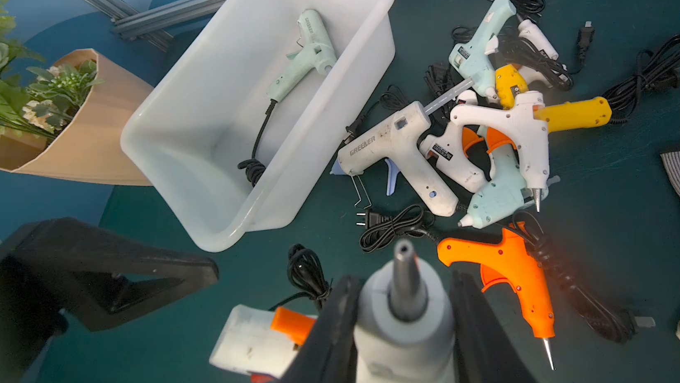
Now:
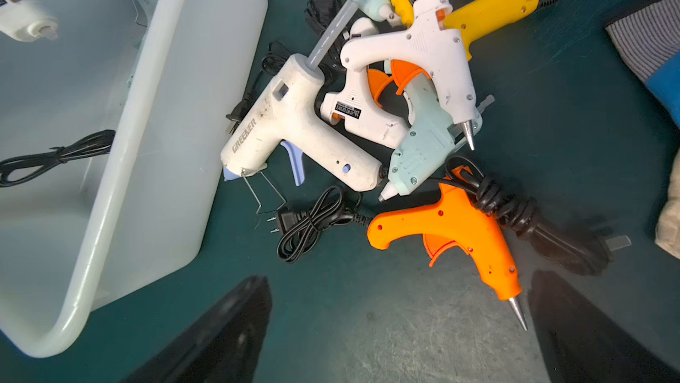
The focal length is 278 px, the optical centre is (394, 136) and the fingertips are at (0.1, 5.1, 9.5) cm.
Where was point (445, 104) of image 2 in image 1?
[525, 171]
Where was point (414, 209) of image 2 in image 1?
[478, 242]
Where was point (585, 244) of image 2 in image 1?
[617, 313]
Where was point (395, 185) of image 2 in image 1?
[473, 218]
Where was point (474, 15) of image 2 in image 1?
[557, 114]
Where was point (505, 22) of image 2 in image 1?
[579, 125]
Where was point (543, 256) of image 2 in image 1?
[578, 313]
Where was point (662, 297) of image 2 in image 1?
[676, 382]
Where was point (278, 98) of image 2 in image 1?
[397, 127]
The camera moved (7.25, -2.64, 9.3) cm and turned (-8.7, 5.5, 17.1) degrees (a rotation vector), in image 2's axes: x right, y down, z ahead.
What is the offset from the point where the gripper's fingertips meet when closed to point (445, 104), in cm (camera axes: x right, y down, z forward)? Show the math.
In image 1: (525, 171)
Lens distortion: small
With the camera's turn undone = (525, 171) rotated by (8.7, -5.5, -17.1) degrees = (492, 94)
Parallax in x = 492 - 445 = 47 px
Pixels from centre = 492 - 394 = 98 px
Depth = (focal length * move right - pixels from centre * move ahead) / parallax = (278 * 7.25 - 98 * 9.3) / 47 = (2015.5 - 911.4) / 47 = 1104.1 / 47 = 23.5 cm
Right of the camera ≈ 4.3 cm
Down from the camera ≈ -2.5 cm
Offset = (right, down, depth) - fingertips = (4.3, -2.5, 23.5) - (0.1, 5.1, 9.5) = (4.2, -7.6, 14.0) cm
Would the fingertips close on that exact spot? no
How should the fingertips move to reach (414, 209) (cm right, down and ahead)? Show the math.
In image 1: (478, 242)
Lens distortion: small
With the camera's turn undone = (478, 242) rotated by (8.7, -5.5, -17.1) degrees = (467, 171)
Parallax in x = 467 - 414 = 53 px
Pixels from centre = 467 - 394 = 73 px
Depth = (focal length * move right - pixels from centre * move ahead) / parallax = (278 * 7.25 - 73 * 9.3) / 53 = (2015.5 - 678.9) / 53 = 1336.6 / 53 = 25.2 cm
Right of the camera ≈ 1.8 cm
Down from the camera ≈ 6.2 cm
Offset = (right, down, depth) - fingertips = (1.8, 6.2, 25.2) - (0.1, 5.1, 9.5) = (1.7, 1.1, 15.7) cm
Would the fingertips close on that exact spot? no
